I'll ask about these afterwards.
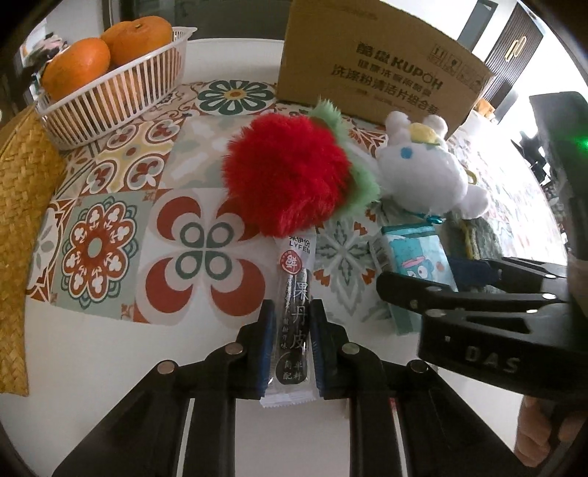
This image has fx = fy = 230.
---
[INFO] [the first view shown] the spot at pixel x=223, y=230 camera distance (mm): 146
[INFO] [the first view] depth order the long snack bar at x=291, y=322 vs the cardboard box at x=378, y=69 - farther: cardboard box
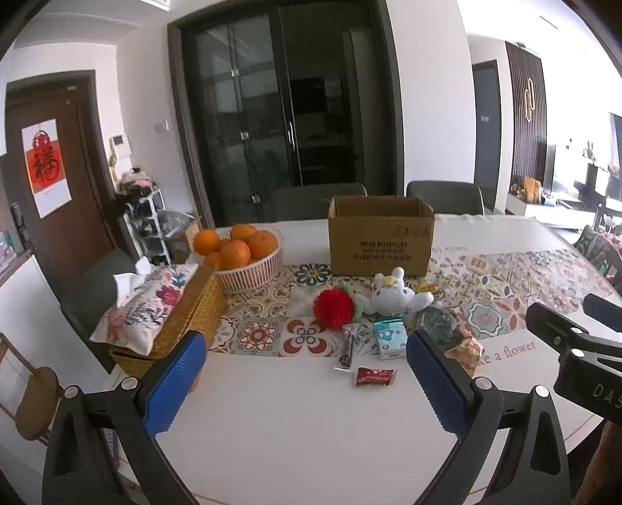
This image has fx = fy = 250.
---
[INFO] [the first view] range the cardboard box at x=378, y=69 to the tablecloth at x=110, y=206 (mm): 279
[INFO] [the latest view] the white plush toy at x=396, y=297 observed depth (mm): 419
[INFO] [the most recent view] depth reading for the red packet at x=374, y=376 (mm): 325
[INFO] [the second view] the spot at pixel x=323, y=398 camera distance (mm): 320
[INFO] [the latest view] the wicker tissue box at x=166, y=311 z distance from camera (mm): 345
